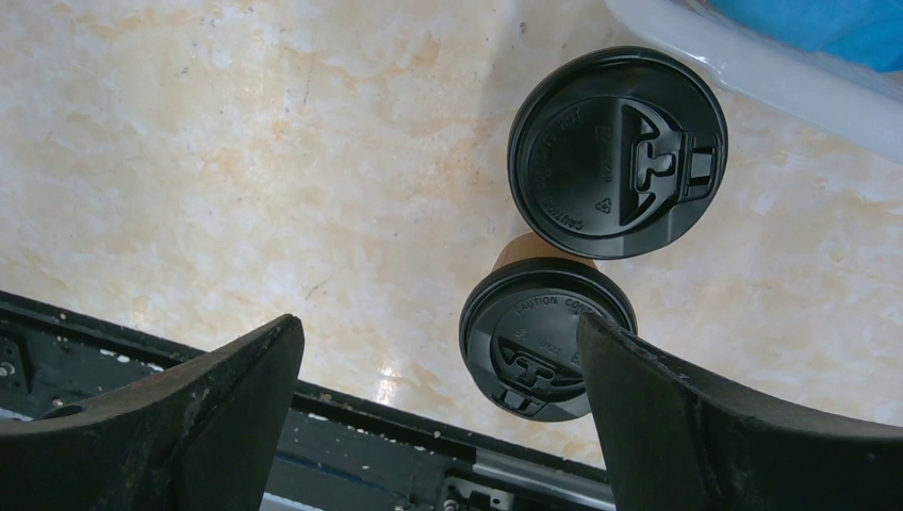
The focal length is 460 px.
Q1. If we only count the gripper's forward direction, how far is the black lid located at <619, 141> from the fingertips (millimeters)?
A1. 73 mm.

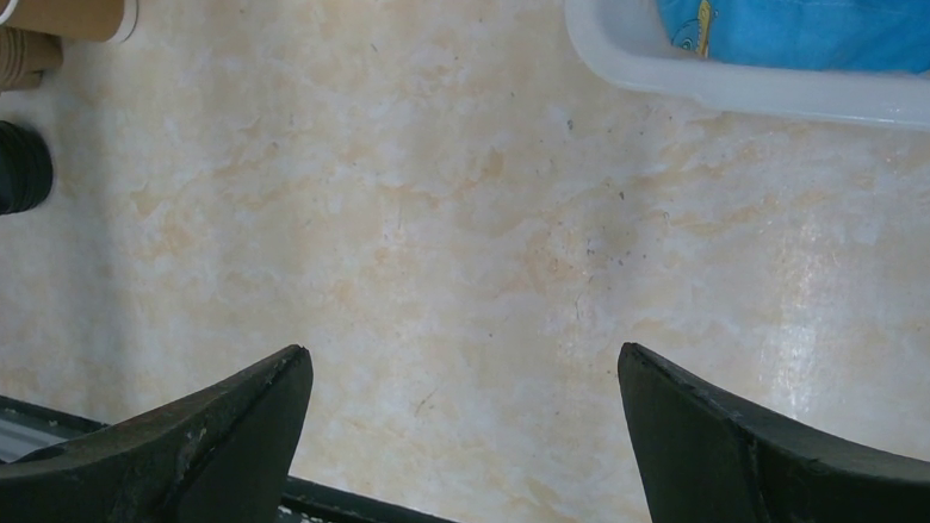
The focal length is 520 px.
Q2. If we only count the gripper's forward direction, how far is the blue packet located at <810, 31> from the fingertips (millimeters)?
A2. 155 mm.

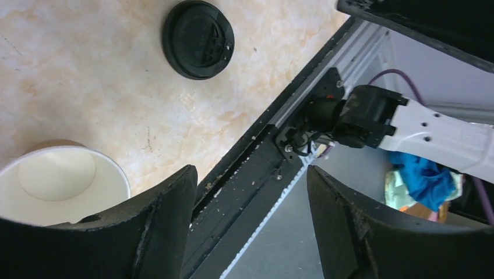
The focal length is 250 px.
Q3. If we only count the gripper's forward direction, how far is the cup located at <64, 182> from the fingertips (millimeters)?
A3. 48 mm.

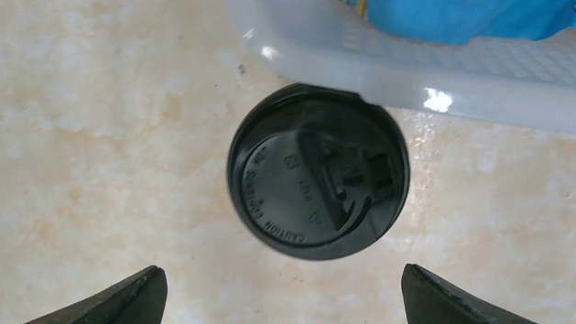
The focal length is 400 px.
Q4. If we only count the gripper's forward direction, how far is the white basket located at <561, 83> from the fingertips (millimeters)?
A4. 64 mm.

